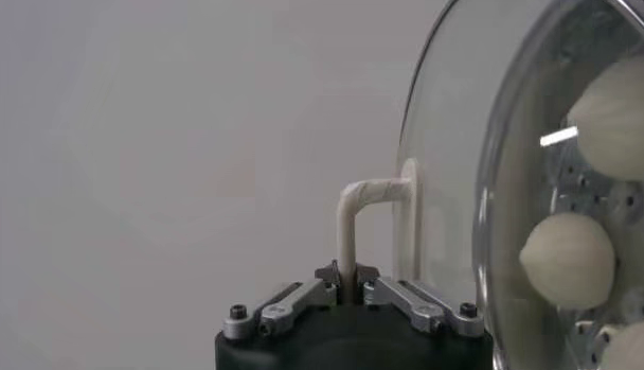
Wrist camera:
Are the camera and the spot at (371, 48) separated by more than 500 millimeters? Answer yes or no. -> Yes
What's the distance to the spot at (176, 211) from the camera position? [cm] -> 53.5 centimeters
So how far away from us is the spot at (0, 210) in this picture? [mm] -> 540 millimeters
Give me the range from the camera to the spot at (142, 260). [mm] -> 517 millimeters
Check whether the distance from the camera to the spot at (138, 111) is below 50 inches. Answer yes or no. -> Yes
